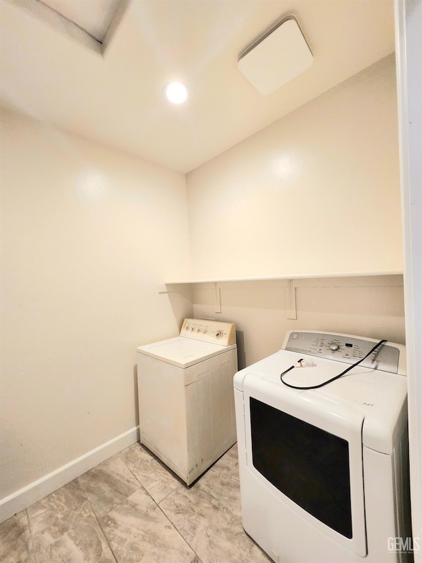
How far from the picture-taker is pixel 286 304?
1.61 m

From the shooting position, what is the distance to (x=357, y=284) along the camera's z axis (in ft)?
4.33

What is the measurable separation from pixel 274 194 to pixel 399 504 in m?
1.68

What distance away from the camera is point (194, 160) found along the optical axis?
2.11 m

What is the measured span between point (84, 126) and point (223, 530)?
261 cm

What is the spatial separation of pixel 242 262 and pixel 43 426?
1805 millimetres

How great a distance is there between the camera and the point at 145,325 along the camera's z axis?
195cm

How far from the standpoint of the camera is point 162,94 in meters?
1.33

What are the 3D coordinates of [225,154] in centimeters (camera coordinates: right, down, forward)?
(13, -115, 199)

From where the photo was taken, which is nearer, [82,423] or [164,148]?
[82,423]

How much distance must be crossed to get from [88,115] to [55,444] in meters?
2.19

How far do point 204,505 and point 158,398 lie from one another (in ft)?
2.12

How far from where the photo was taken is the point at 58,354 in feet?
4.90

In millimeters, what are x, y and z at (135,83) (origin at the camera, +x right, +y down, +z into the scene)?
(-428, -1121, 1247)

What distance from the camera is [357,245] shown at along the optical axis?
1.33 metres

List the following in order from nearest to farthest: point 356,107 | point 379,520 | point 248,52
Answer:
point 379,520
point 248,52
point 356,107

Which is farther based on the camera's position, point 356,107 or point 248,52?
point 356,107

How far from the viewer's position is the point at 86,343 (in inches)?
63.6

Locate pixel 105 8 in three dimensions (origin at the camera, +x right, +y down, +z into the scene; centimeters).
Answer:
(-46, -121, 97)

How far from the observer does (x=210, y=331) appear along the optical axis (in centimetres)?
194

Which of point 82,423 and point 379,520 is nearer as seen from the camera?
point 379,520

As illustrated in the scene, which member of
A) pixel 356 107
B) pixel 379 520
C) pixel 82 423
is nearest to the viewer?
pixel 379 520

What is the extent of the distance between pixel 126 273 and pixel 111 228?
0.38m
